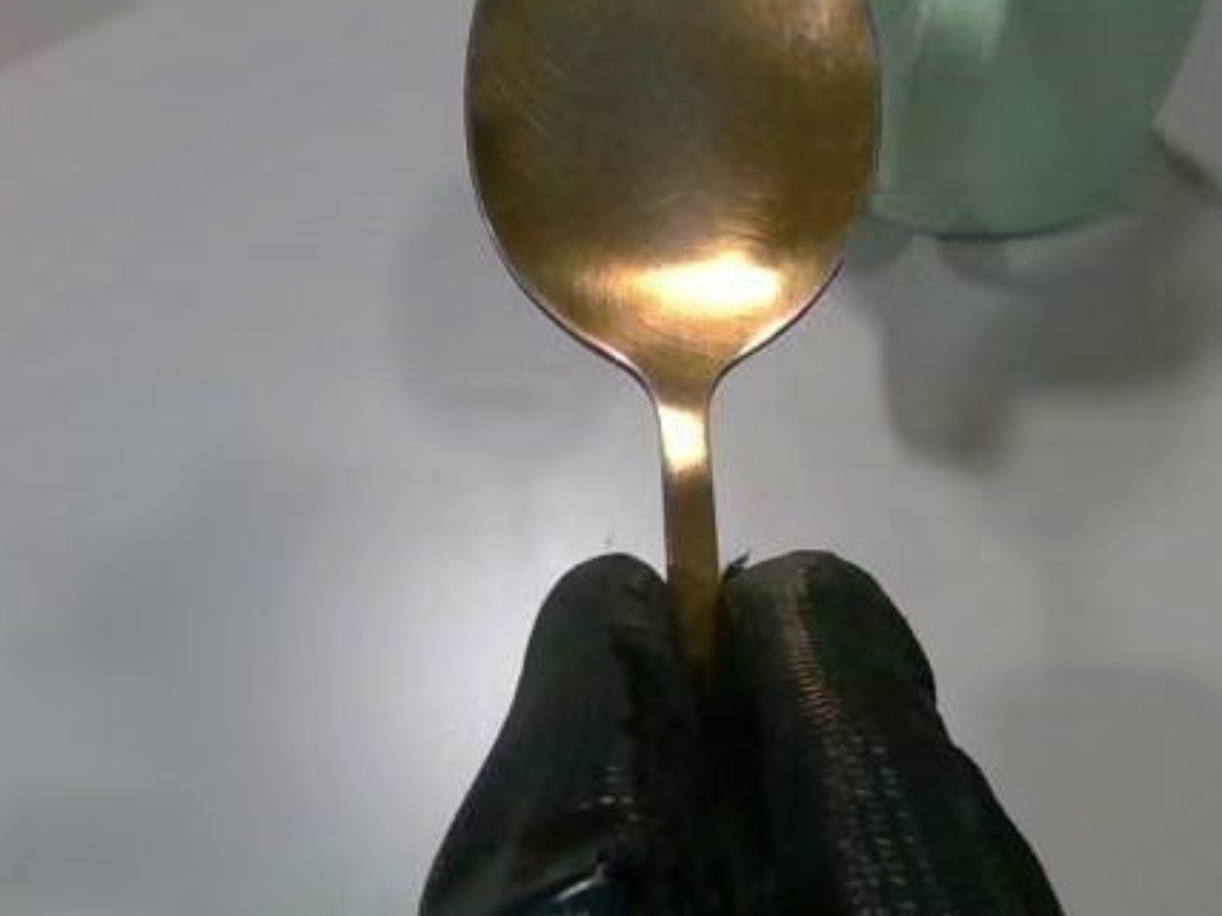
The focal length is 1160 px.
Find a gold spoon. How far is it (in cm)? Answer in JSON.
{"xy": [673, 101], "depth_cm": 11.7}
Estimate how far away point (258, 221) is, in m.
0.225
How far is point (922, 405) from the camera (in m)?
0.191
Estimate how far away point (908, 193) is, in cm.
20.0
